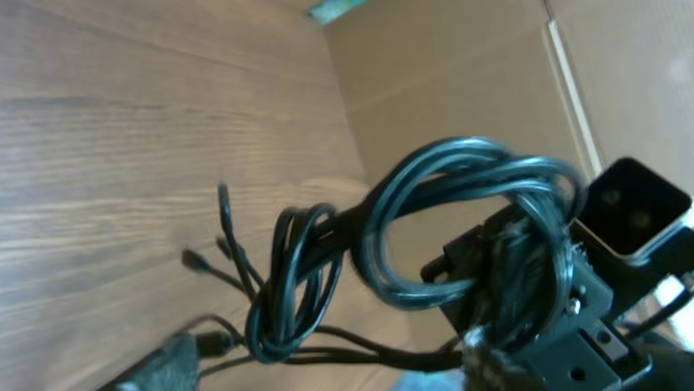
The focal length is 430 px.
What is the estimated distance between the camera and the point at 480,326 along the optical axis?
19.0 centimetres

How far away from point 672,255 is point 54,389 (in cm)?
47.5

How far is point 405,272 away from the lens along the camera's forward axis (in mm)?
956

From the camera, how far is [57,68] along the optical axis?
0.460 meters

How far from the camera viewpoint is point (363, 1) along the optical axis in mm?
959

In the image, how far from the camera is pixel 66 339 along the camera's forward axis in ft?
1.295

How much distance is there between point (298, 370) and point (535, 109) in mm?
613

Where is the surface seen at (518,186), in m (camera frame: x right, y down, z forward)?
(0.061, -0.003, 0.154)

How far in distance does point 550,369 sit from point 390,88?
2.629 feet

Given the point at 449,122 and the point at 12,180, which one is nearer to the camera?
the point at 12,180

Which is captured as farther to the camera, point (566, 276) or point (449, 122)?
point (449, 122)

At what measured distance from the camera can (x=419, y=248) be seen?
3.076ft

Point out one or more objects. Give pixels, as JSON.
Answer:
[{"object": "cables", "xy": [443, 219]}]

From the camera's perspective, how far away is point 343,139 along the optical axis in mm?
944

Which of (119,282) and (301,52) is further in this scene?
(301,52)

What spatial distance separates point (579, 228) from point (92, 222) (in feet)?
1.470

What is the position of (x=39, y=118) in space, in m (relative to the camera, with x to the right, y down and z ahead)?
(-0.313, -0.078, 0.429)

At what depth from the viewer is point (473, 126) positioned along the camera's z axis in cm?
85.7
